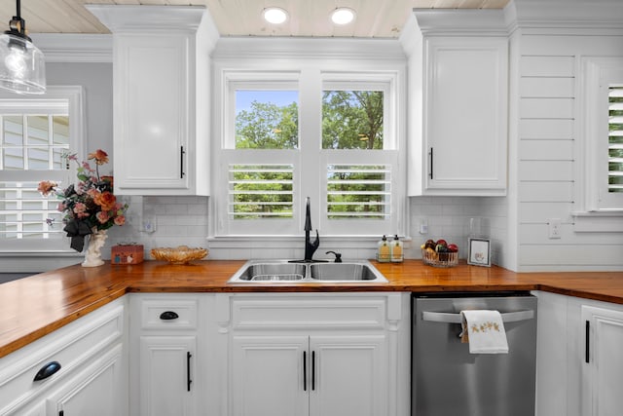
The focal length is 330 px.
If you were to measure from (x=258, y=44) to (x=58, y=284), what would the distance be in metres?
1.90

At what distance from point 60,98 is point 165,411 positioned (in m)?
2.19

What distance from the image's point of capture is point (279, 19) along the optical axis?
2094 millimetres

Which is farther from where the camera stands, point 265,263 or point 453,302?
point 265,263

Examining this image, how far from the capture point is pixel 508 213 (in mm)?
2100

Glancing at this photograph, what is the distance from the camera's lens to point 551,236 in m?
2.03

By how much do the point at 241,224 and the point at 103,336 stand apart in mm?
1108

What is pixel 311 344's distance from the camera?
68.1 inches

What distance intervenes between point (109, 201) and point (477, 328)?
2223 millimetres

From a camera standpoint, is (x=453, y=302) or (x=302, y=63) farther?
(x=302, y=63)

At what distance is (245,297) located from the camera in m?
1.72

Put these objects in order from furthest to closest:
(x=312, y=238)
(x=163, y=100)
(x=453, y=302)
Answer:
1. (x=312, y=238)
2. (x=163, y=100)
3. (x=453, y=302)

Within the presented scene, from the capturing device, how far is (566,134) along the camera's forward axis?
2014 millimetres

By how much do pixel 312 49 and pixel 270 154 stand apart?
0.79 m

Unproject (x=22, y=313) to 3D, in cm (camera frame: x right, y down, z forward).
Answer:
(-113, 41, 130)

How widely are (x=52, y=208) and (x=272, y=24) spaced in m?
2.00

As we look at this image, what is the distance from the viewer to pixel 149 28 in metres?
2.02

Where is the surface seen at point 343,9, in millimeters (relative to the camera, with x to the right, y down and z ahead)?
(188, -1181, 1985)

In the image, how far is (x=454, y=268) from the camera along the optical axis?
2.14 m

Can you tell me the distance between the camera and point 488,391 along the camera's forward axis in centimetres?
170

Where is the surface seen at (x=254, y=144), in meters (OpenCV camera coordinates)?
(-0.42, -0.47, 2.48)

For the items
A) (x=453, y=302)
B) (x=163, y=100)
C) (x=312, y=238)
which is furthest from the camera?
(x=312, y=238)
